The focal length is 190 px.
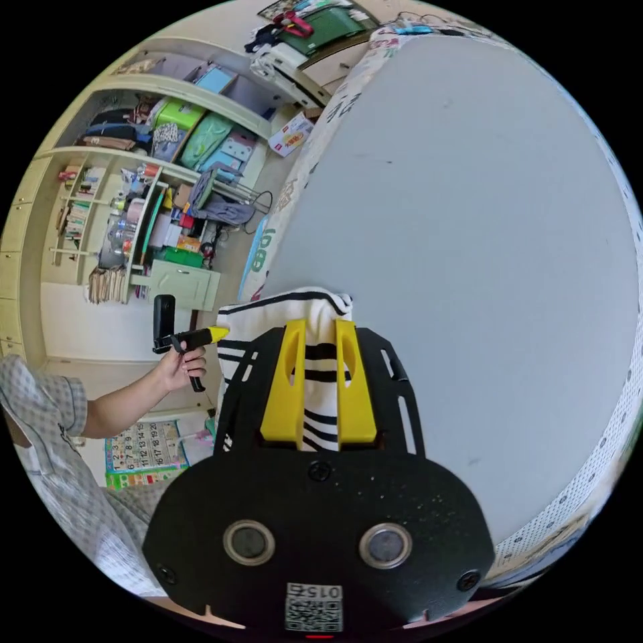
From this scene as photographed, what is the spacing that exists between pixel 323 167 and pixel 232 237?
7.951 ft

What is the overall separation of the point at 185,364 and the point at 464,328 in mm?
437

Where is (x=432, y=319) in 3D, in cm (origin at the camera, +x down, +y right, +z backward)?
(-0.7, 10.2, -16.1)

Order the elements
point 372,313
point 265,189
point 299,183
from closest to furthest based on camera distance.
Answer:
point 372,313 → point 299,183 → point 265,189

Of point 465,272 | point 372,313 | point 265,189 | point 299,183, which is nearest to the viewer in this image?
point 465,272

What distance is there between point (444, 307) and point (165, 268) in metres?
2.621

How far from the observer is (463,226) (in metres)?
0.140

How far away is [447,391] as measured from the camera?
0.146 metres

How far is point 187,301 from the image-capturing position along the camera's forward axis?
2.078 m

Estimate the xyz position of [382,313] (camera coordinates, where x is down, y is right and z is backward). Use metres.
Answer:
(-0.013, 0.062, -0.195)

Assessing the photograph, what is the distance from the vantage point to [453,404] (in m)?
0.141

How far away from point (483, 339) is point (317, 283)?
20.2cm

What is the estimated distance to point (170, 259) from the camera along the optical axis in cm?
184.0

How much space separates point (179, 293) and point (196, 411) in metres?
1.585

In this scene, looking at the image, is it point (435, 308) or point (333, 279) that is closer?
point (435, 308)

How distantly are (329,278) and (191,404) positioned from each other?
295.0 centimetres

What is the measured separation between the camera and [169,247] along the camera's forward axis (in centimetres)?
185.5

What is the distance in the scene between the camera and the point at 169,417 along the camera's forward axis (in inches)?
69.00

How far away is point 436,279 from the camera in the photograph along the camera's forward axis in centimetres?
15.9

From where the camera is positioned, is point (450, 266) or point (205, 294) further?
point (205, 294)

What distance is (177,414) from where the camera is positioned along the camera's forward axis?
1.869m

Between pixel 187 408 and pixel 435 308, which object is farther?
pixel 187 408

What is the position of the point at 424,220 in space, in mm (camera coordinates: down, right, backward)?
(-113, 108, -165)
